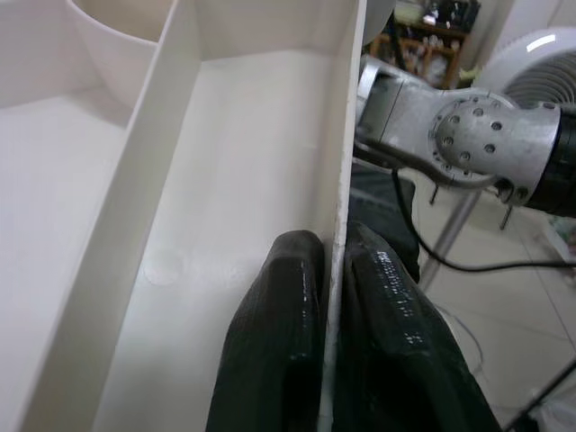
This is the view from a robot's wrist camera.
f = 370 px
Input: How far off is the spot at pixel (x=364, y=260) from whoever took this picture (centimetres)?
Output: roughly 7.1 cm
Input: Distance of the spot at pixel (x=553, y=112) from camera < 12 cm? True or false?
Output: false
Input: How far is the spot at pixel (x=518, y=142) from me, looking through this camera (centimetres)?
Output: roughly 20.0 cm
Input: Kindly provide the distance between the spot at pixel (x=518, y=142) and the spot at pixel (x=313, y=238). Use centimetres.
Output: roughly 17.1 cm
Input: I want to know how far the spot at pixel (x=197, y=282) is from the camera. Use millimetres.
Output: roughly 130 mm
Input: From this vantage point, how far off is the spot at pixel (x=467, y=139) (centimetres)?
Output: roughly 20.5 cm
